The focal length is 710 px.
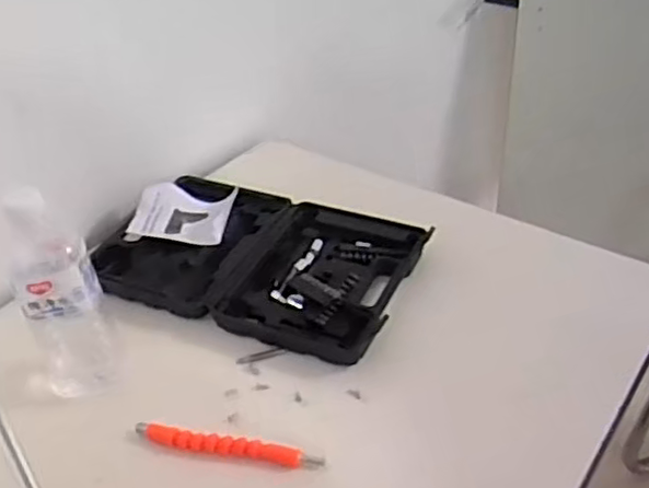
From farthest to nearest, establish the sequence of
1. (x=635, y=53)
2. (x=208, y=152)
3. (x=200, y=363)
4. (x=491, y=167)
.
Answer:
(x=491, y=167)
(x=635, y=53)
(x=208, y=152)
(x=200, y=363)

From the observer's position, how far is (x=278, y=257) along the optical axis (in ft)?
2.580

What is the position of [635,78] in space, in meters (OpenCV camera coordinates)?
(0.598, -0.319, 1.354)

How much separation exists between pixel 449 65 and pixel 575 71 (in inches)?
11.49

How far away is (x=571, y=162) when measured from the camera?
1.587 m

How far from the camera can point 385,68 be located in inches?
55.06

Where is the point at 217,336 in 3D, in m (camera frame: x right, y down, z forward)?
(-0.107, 0.092, 0.714)

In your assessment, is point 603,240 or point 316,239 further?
point 603,240

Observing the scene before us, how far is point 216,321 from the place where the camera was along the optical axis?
0.724 m

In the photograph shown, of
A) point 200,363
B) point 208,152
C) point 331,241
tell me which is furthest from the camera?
point 208,152

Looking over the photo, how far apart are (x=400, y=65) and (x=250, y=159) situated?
0.536 metres

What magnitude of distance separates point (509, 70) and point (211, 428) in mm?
1062

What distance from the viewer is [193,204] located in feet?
2.830

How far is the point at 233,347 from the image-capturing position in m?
0.707

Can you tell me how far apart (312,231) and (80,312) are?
0.291 meters

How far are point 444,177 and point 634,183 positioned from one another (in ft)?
1.271

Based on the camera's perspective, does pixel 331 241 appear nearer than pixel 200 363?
No

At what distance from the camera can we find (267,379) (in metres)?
0.676

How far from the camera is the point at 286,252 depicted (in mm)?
792

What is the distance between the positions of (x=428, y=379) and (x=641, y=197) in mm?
965

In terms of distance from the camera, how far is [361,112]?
1.400 metres

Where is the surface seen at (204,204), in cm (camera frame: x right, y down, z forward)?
(-14.5, -4.8, 86.5)

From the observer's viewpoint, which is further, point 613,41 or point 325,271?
point 613,41
